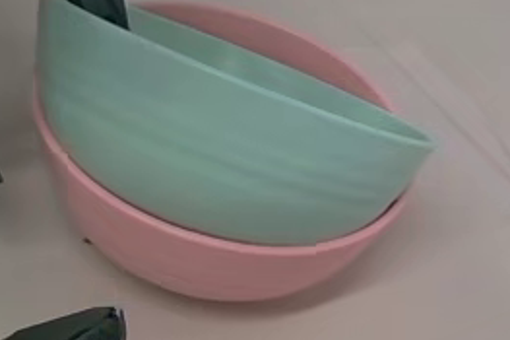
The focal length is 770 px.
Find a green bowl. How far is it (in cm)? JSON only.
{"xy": [223, 140], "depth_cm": 22.4}
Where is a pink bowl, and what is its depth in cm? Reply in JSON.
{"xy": [185, 261], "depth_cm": 24.8}
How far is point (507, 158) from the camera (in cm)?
41.2
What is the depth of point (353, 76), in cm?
32.4
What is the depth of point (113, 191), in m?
0.243
